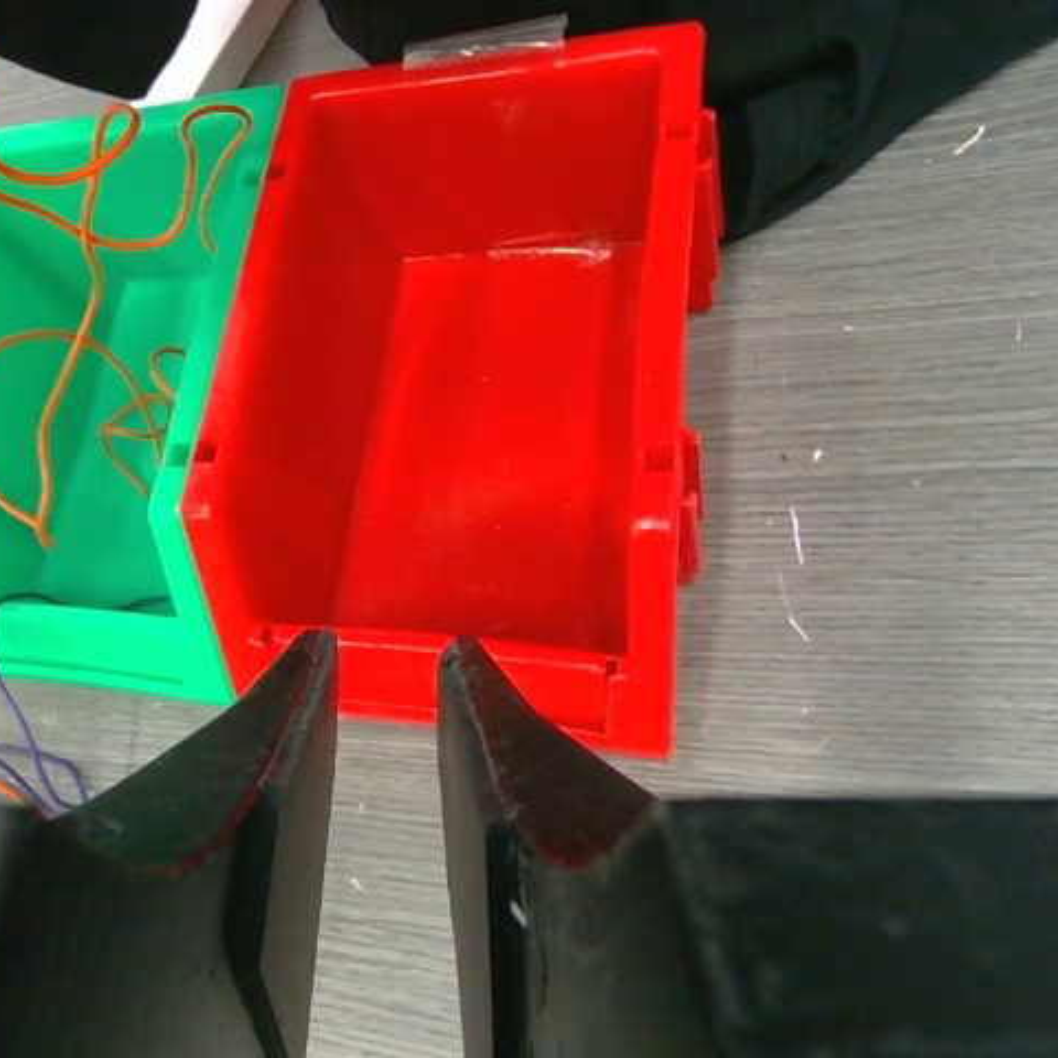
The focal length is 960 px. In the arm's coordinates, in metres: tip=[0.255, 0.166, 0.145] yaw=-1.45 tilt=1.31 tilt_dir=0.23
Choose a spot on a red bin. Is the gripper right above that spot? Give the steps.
Red bin: pixel (441, 486)
Spot straight below the gripper: (565, 787)
Gap right in the image ≈ -0.032 m
Gap up in the image ≈ 0.096 m
Image right, in the arm's axes = (cos(yaw), sin(yaw)) = (cos(-1.45), sin(-1.45)) = (0.121, -0.993)
Image up, in the arm's axes = (-sin(yaw), cos(yaw)) = (0.993, 0.121)
Move = gap right × image right + gap up × image up = -0.032 × (0.121, -0.993) + 0.096 × (0.993, 0.121) = (0.091, 0.043) m
New position = tip + move = (0.255, 0.166) + (0.091, 0.043) = (0.346, 0.209) m
Length of the move = √(0.091² + 0.043²) = 0.101 m
Lined up (within 0.02 m)? 0.101 ≥ 0.02, so no
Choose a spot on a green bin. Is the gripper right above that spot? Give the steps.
Green bin: pixel (117, 633)
Spot straight below the gripper: (565, 787)
Gap right in the image ≈ -0.120 m
Gap up in the image ≈ 0.044 m
Image right, in the arm's axes = (cos(yaw), sin(yaw)) = (cos(-1.45), sin(-1.45)) = (0.121, -0.993)
Image up, in the arm's axes = (-sin(yaw), cos(yaw)) = (0.993, 0.121)
Move = gap right × image right + gap up × image up = -0.120 × (0.121, -0.993) + 0.044 × (0.993, 0.121) = (0.029, 0.124) m
New position = tip + move = (0.255, 0.166) + (0.029, 0.124) = (0.284, 0.290) m
Length of the move = √(0.029² + 0.124²) = 0.127 m
Lined up (within 0.02 m)? 0.127 ≥ 0.02, so no
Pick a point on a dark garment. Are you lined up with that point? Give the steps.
Dark garment: pixel (829, 71)
Spot straight below the gripper: (565, 787)
Gap right in the image ≈ 0.100 m
Gap up in the image ≈ 0.191 m
Image right, in the arm's axes = (cos(yaw), sin(yaw)) = (cos(-1.45), sin(-1.45)) = (0.121, -0.993)
Image up, in the arm's axes = (-sin(yaw), cos(yaw)) = (0.993, 0.121)
Move = gap right × image right + gap up × image up = 0.100 × (0.121, -0.993) + 0.191 × (0.993, 0.121) = (0.202, -0.076) m
New position = tip + move = (0.255, 0.166) + (0.202, -0.076) = (0.457, 0.090) m
Length of the move = √(0.202² + (-0.076)²) = 0.216 m
Lined up (within 0.02 m)? 0.216 ≥ 0.02, so no
